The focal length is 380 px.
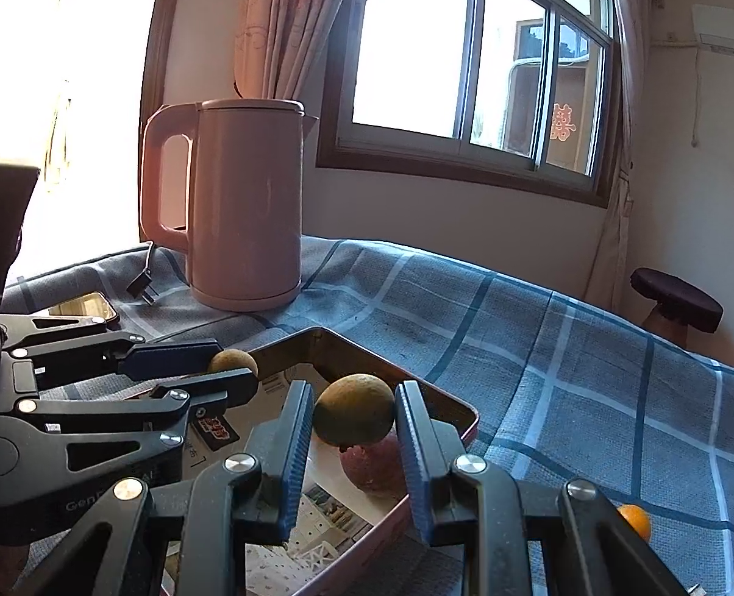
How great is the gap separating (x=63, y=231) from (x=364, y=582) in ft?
4.28

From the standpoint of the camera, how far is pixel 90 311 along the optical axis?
320mm

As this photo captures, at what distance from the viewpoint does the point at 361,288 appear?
439 mm

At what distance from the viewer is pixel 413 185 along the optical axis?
51.00 inches

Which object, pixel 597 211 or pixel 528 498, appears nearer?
pixel 528 498

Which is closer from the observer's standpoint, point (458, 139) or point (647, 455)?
point (647, 455)

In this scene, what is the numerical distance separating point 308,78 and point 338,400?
1101 mm

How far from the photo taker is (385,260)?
45.7 cm

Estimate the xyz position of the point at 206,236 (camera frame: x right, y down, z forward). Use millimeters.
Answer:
(-174, -66, 376)

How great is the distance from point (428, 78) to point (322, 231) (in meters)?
0.74

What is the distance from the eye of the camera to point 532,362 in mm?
338

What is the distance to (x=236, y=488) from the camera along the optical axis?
0.07 m

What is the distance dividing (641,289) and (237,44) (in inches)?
81.06

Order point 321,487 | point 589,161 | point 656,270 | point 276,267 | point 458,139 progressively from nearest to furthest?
point 321,487
point 276,267
point 458,139
point 656,270
point 589,161

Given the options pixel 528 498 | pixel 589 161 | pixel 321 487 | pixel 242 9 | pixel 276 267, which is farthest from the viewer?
pixel 589 161

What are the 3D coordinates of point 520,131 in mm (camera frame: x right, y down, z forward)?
(752, -798, 1576)

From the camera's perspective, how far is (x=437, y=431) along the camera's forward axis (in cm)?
9.4

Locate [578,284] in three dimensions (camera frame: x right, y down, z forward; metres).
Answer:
(1.329, -0.079, 2.088)

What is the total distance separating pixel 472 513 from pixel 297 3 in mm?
1115

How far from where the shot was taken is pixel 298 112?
362 millimetres

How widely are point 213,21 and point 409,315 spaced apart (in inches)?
39.33

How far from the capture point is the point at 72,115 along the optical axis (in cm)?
80.2

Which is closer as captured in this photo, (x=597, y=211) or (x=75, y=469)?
(x=75, y=469)
